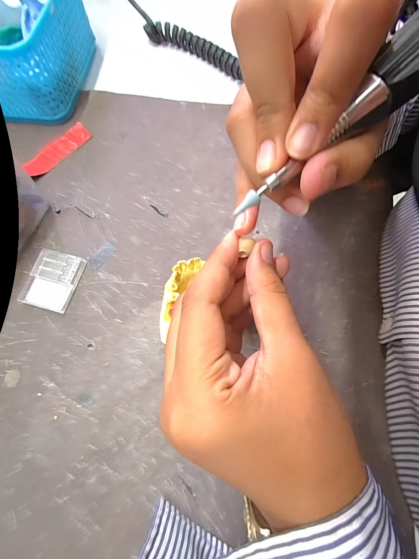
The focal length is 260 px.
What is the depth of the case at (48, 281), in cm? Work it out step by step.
Edge pixels: (64, 253), (40, 308)
Real span ≈ 4.6 cm
Span in the image = √((64 - 40)² + (308 - 253)²) = 60 px
Distance = focal length × real span / span in the image = 260 × 4.6 / 60 = 19.9 cm
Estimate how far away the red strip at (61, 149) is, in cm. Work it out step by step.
Edge pixels: (28, 174), (85, 128)
Real span ≈ 6.8 cm
Span in the image = √((85 - 28)² + (174 - 128)²) = 73 px
Distance = focal length × real span / span in the image = 260 × 6.8 / 73 = 24.2 cm
